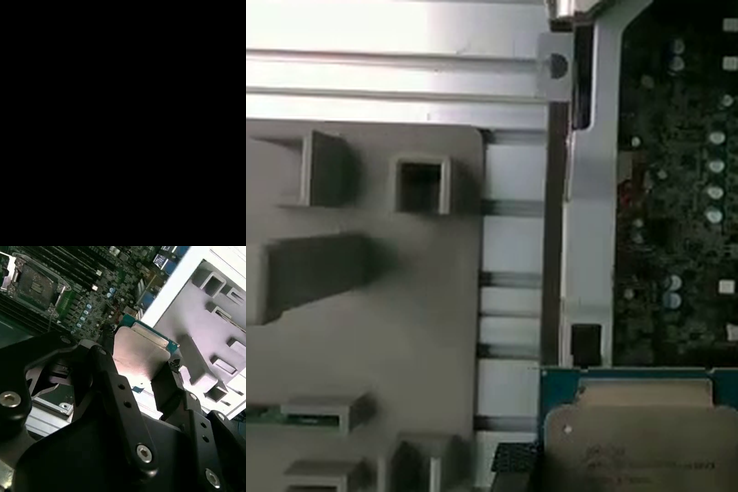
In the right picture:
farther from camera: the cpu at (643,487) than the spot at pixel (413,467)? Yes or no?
No.
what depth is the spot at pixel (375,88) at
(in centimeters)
Approx. 41.5 cm.
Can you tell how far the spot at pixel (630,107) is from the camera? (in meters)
Approx. 0.377 m.
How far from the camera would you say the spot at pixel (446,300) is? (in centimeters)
Approx. 40.9 cm.
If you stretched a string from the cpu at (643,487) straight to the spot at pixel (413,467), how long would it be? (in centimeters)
Approx. 26.7 cm.
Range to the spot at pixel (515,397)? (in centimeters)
Approx. 41.2 cm.
